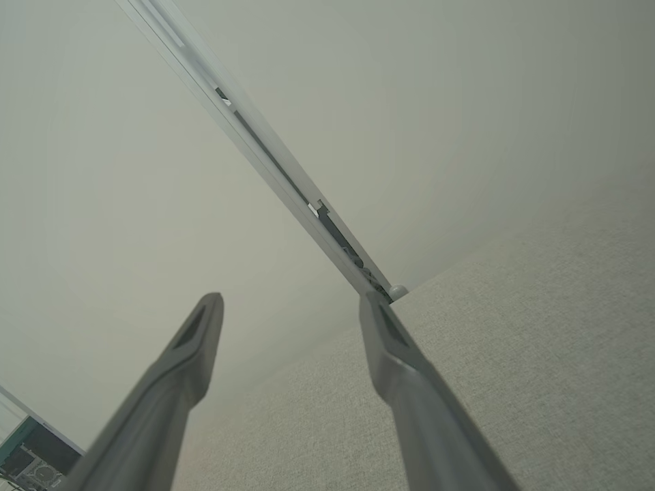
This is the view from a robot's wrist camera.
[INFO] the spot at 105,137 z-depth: 627 millimetres
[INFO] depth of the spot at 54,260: 684 millimetres
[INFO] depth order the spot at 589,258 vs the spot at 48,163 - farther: the spot at 48,163
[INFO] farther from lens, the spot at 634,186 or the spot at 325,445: the spot at 634,186
